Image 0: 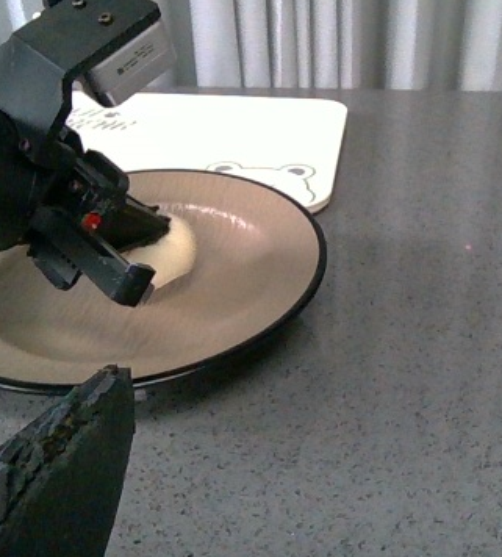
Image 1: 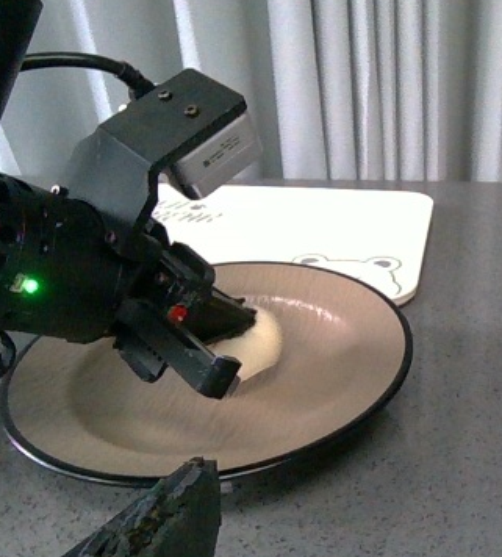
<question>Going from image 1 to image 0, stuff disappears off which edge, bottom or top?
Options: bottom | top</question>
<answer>top</answer>
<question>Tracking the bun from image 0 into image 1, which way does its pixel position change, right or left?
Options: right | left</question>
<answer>right</answer>
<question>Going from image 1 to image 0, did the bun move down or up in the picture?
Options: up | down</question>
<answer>up</answer>
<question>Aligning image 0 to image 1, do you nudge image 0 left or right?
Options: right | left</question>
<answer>right</answer>
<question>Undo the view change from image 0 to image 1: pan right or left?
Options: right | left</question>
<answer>right</answer>
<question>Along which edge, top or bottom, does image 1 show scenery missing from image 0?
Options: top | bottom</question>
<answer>top</answer>
